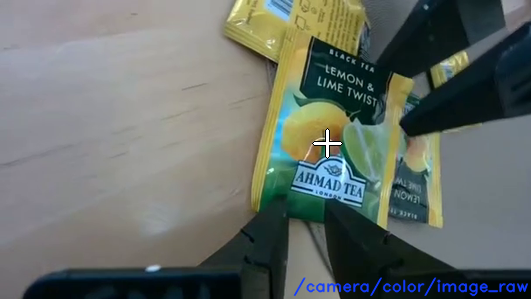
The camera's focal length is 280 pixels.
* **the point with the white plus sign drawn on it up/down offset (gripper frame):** up 2.5 centimetres
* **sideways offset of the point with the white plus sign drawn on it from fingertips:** right 0.7 centimetres
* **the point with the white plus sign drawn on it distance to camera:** 10.5 centimetres
